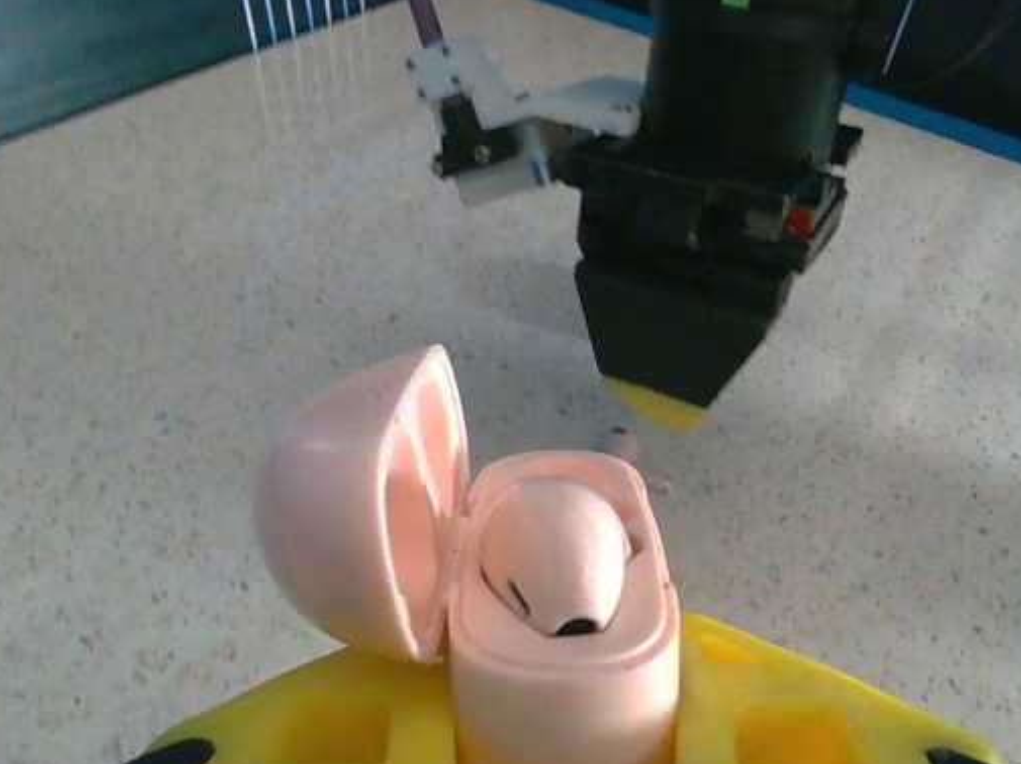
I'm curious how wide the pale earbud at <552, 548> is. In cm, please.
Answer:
About 1.3 cm, judging by the image.
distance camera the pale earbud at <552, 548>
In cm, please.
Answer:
6.7 cm, roughly.
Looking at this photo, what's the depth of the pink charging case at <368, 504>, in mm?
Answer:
Depth: 61 mm.
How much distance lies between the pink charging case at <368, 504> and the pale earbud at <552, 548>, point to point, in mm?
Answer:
The distance is about 16 mm.
